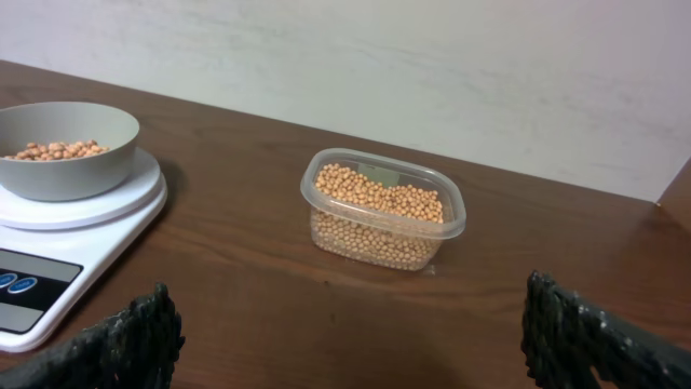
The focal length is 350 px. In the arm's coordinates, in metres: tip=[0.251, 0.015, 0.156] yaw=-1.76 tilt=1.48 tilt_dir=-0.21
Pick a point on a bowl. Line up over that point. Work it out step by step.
Bowl: pixel (63, 179)
Spot straight below the gripper: below the image
Offset right in the image ≈ -0.208 m
Offset up in the image ≈ 0.175 m
Image right, in the arm's axes = (cos(yaw), sin(yaw)) = (cos(-1.76), sin(-1.76)) = (-0.188, -0.982)
Image up, in the arm's axes = (-sin(yaw), cos(yaw)) = (0.982, -0.188)
Move = offset right × image right + offset up × image up = -0.208 × (-0.188, -0.982) + 0.175 × (0.982, -0.188) = (0.211, 0.171) m
New position = tip + move = (0.251, 0.015) + (0.211, 0.171) = (0.462, 0.186) m
Distance to move = √(0.211² + 0.171²) = 0.272 m
Lined up to begin with (within 0.02 m)? 0.272 ≥ 0.02, so no
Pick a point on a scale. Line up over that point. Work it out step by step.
Scale: pixel (66, 238)
Spot straight below the gripper: below the image
Offset right in the image ≈ -0.203 m
Offset up in the image ≈ 0.159 m
Image right, in the arm's axes = (cos(yaw), sin(yaw)) = (cos(-1.76), sin(-1.76)) = (-0.188, -0.982)
Image up, in the arm's axes = (-sin(yaw), cos(yaw)) = (0.982, -0.188)
Move = offset right × image right + offset up × image up = -0.203 × (-0.188, -0.982) + 0.159 × (0.982, -0.188) = (0.194, 0.169) m
New position = tip + move = (0.251, 0.015) + (0.194, 0.169) = (0.445, 0.184) m
Distance to move = √(0.194² + 0.169²) = 0.257 m
Lined up to begin with (within 0.02 m)? 0.257 ≥ 0.02, so no
